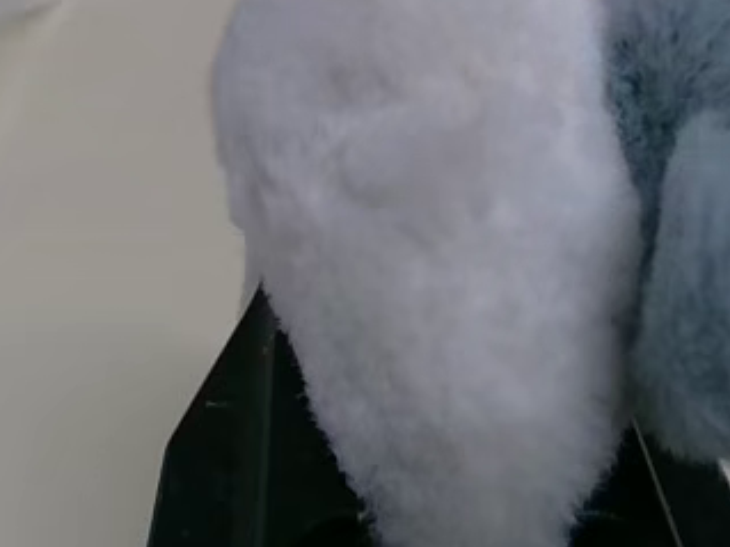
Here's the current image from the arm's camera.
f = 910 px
<question>What distance is there between point (605, 69) and the fluffy zipper charm at (504, 241) (inches)? Format: JSON</question>
<answer>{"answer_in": 0.6}</answer>
<question>depth of the fluffy zipper charm at (504, 241)
Measure in inches. Format: JSON</question>
<answer>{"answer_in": 2.4}</answer>
<question>i need the depth for point (371, 433)
Measure in inches. Format: JSON</question>
<answer>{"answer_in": 2.5}</answer>
<question>Distance of point (552, 445) relative to point (220, 408) (inches)? Format: JSON</question>
<answer>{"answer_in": 0.9}</answer>
<question>Guess how far point (552, 445) is from the lens. Measure in inches. Format: JSON</question>
<answer>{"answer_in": 2.4}</answer>
<question>Along the viewing direction, how far away is point (305, 378) (inches)? Format: JSON</question>
<answer>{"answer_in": 2.7}</answer>
